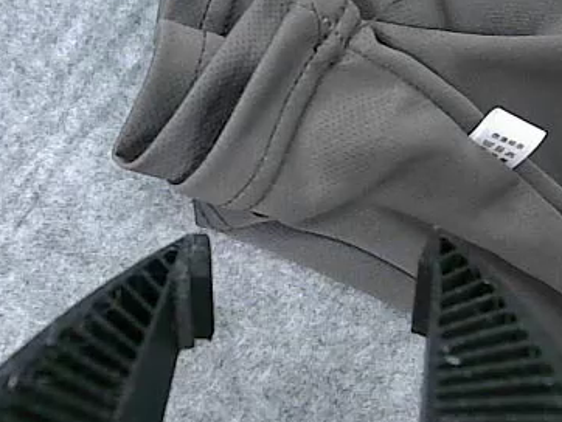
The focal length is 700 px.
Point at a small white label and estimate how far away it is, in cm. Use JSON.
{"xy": [505, 140], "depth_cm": 18.4}
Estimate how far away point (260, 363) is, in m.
0.23
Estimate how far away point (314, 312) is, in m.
0.22
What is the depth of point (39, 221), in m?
0.21
